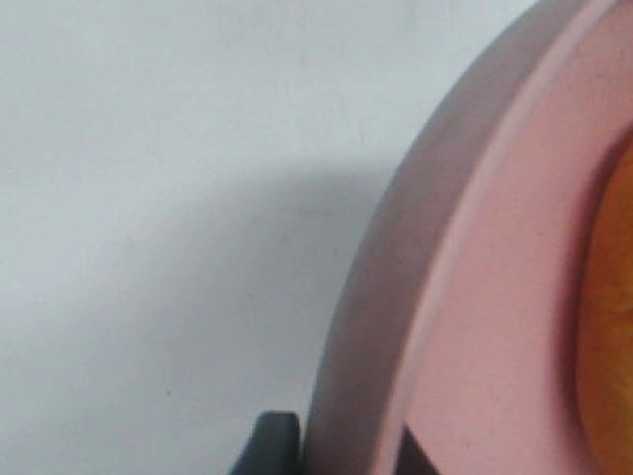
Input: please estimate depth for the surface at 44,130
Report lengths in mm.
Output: 252 mm
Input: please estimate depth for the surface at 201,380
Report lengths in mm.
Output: 294 mm
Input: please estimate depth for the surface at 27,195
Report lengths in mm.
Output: 250 mm
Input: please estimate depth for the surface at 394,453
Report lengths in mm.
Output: 88 mm
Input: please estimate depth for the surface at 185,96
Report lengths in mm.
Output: 280 mm
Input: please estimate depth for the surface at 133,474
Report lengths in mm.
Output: 280 mm
